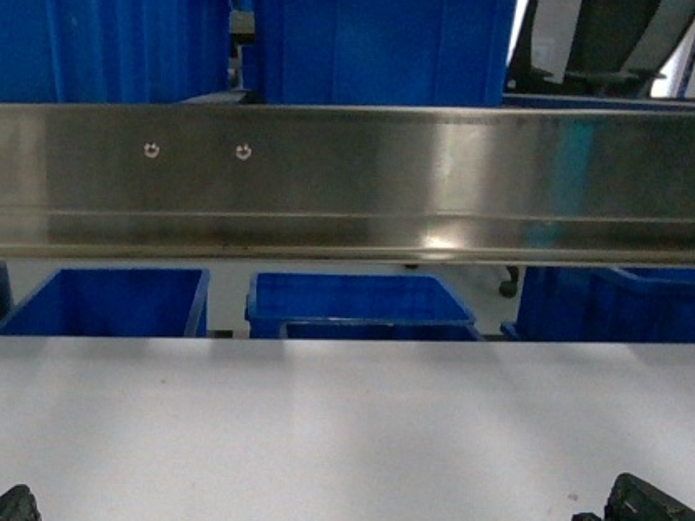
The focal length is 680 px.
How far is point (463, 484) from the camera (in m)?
0.395
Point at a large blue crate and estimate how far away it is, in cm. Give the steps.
Position in the image: (345, 32)
Opposite edges: (257, 34), (509, 34)
Apparent span = 509 - 257 = 252 px
True span ~ 31.8 cm
Depth = focal length * true span / apparent span = 680 * 31.8 / 252 = 85.8 cm
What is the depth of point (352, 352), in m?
0.523
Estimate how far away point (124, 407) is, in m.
0.452
